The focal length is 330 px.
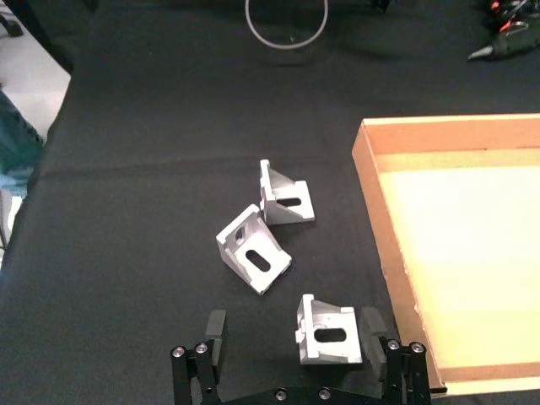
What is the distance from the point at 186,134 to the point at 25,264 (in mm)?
166

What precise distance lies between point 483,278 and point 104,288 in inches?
10.96

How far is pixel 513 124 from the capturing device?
290 millimetres

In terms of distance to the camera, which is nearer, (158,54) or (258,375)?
(258,375)

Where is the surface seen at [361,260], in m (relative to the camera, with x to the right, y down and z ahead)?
(0.071, 0.044, 0.254)

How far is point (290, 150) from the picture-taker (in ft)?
1.008

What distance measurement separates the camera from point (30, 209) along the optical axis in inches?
10.49

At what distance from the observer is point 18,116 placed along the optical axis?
98.4cm

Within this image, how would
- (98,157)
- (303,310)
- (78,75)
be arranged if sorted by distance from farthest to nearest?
(78,75)
(98,157)
(303,310)

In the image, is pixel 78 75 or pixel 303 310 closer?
pixel 303 310

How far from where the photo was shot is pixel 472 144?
0.307m

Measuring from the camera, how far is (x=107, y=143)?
0.997 feet

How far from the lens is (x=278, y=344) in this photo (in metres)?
0.221

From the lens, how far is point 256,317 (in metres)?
0.230

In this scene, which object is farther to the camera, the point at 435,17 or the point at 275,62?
the point at 435,17

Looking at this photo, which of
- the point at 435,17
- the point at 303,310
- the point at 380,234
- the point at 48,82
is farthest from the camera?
the point at 48,82

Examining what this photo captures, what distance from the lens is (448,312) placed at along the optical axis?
0.764 feet

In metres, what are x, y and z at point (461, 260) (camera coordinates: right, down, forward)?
(0.148, 0.044, 0.254)

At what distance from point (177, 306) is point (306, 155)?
6.64 inches

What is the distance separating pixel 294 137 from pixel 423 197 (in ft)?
0.416

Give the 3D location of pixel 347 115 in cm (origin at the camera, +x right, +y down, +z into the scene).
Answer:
(7.8, -8.9, 33.4)

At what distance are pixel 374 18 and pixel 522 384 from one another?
41.6 centimetres

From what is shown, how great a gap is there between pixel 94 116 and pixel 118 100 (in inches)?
1.13
